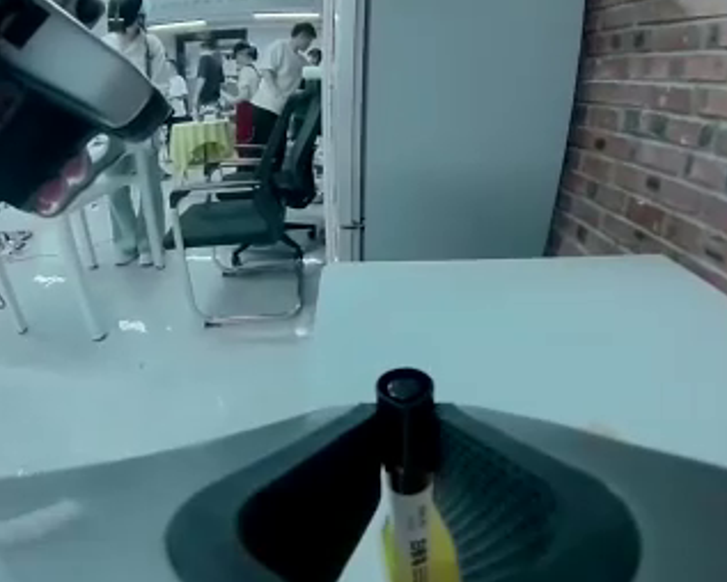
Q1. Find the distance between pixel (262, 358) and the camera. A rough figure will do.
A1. 143 cm

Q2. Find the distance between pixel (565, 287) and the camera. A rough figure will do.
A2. 42 cm

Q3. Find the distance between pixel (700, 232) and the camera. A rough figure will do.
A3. 42 cm

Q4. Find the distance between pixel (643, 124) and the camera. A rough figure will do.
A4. 51 cm

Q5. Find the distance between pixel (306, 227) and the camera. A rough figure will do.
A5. 249 cm

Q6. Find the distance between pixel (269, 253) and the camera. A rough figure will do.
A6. 217 cm

